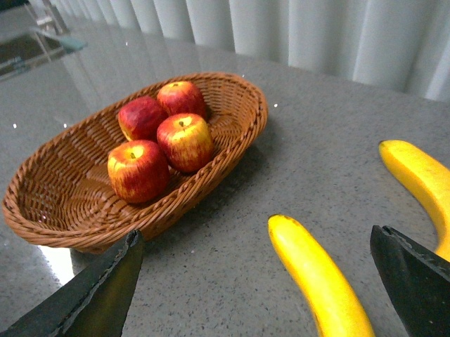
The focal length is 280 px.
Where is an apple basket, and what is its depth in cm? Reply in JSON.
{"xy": [61, 203], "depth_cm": 35.6}
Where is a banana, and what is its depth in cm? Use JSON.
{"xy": [339, 315], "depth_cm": 20.3}
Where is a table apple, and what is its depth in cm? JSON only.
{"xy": [141, 116], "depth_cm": 38.0}
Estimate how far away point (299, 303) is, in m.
0.249
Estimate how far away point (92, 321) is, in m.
0.066
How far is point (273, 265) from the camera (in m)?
0.280
